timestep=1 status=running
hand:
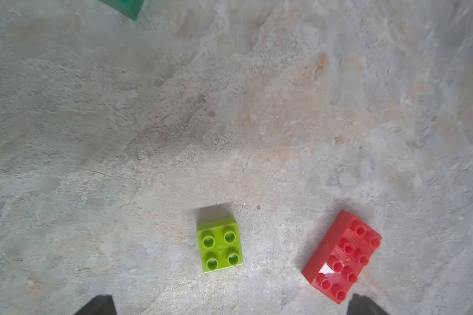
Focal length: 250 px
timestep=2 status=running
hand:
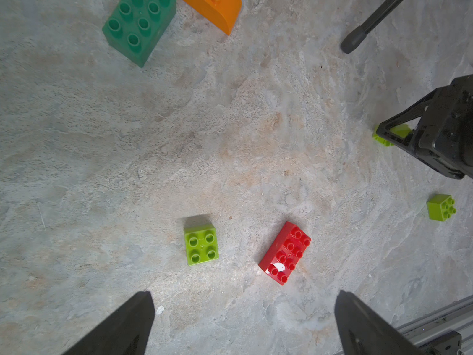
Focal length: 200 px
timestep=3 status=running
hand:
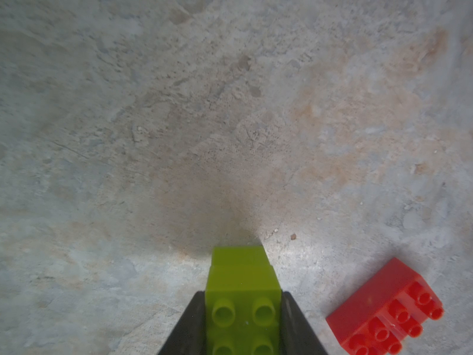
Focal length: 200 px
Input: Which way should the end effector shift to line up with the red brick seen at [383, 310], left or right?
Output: Right!
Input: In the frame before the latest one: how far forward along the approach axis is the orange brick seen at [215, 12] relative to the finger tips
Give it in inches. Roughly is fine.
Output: About 7 inches, forward only.
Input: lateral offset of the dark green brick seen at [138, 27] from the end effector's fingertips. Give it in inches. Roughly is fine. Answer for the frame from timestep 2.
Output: Maybe 4 inches to the left.
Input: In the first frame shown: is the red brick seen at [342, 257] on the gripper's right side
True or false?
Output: true
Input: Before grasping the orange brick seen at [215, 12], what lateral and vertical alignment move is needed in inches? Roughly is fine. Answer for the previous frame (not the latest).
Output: Slide 1 inch to the left and 6 inches up.
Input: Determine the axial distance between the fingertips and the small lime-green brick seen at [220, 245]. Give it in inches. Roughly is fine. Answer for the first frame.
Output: 3 inches ahead.
